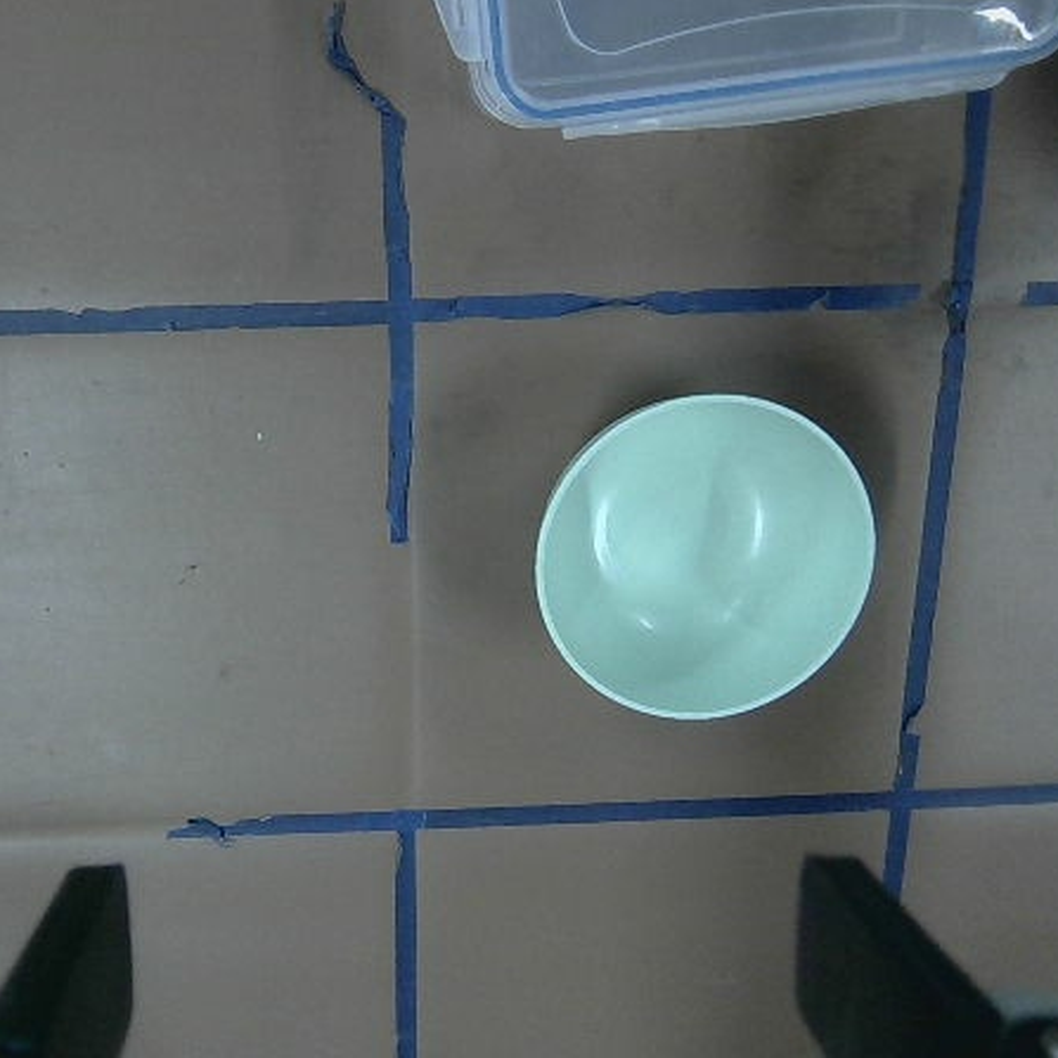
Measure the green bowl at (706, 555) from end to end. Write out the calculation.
True span ≈ 13.4 cm
Endpoints: (536, 557), (874, 557)
Apparent span = 874 - 536 = 338 px
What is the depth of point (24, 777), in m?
0.51
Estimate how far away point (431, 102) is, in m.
0.44
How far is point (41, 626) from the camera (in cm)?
48.7
